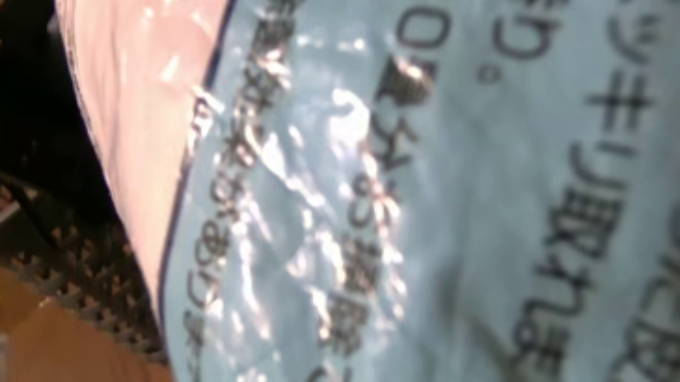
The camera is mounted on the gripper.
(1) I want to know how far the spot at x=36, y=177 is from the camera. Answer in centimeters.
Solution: approx. 31.7 centimeters
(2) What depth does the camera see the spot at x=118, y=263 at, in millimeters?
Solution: approx. 514 millimeters
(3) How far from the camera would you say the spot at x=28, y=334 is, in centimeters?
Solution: approx. 89.6 centimeters
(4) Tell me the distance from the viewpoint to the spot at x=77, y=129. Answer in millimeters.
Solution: approx. 316 millimeters
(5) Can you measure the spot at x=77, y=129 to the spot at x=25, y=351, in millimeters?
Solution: approx. 692 millimeters
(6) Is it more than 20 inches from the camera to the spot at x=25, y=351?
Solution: yes
